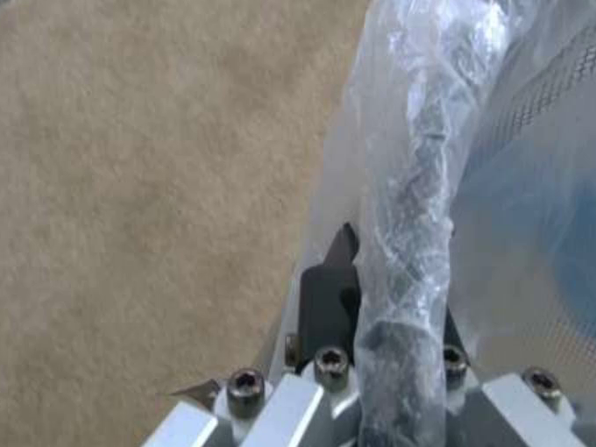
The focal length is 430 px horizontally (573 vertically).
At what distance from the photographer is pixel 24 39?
21.03 inches

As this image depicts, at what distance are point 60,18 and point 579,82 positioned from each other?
0.59 m

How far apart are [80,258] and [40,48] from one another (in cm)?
22.4

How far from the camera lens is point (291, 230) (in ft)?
1.70

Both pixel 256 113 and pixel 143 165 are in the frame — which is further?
pixel 256 113

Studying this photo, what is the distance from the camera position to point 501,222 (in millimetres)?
190

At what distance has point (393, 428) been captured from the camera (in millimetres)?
94

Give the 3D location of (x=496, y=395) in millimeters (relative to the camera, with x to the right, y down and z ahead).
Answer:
(41, 27, 83)

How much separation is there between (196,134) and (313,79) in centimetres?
19.3

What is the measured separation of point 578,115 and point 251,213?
1.286ft

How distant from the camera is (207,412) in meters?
0.09

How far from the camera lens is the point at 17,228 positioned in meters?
0.44

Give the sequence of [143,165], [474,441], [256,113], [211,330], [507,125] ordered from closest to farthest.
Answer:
1. [474,441]
2. [507,125]
3. [211,330]
4. [143,165]
5. [256,113]

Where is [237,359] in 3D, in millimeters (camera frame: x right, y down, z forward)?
(-61, 106, 434)

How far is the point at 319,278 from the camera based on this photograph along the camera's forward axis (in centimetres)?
12.3

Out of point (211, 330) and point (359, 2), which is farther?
point (359, 2)

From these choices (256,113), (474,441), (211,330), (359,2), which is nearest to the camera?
(474,441)

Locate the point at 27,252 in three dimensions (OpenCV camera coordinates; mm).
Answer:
(-264, 22, 429)

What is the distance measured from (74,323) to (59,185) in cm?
12.3

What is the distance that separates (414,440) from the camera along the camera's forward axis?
0.09 metres

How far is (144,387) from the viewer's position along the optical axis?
1.310 ft

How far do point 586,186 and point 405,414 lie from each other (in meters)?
0.14

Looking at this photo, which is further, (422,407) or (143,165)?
(143,165)
